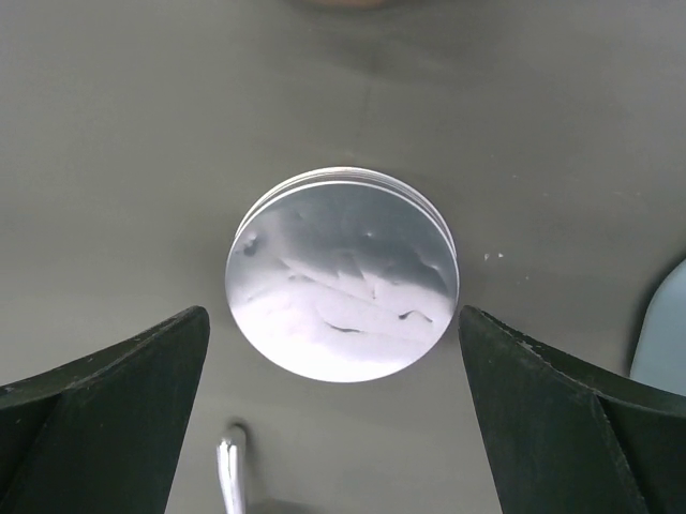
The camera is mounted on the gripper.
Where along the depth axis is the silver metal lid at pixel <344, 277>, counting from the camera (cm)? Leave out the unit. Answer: 14.8
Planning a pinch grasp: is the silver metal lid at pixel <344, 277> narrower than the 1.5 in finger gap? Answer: nope
